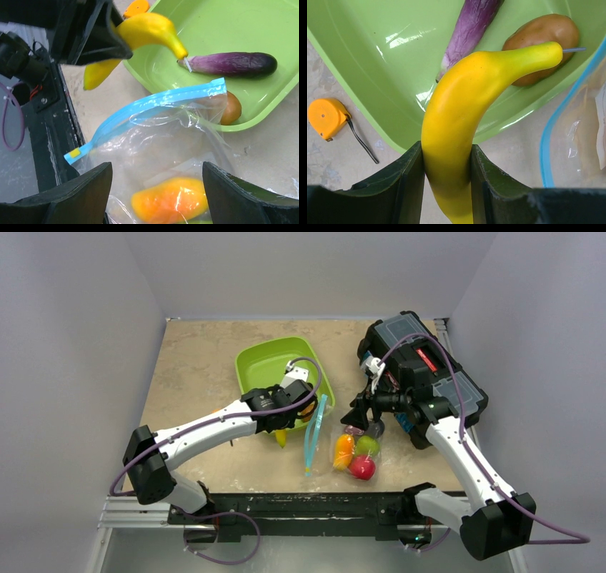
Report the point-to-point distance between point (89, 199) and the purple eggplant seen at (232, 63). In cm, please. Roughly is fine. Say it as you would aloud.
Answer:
thirty-one centimetres
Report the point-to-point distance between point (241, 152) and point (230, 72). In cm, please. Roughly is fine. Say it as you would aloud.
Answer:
thirteen centimetres
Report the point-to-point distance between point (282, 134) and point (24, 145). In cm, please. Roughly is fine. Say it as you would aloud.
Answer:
fifty-two centimetres
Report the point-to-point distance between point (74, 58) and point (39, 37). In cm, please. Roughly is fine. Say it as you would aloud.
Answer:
fifty centimetres
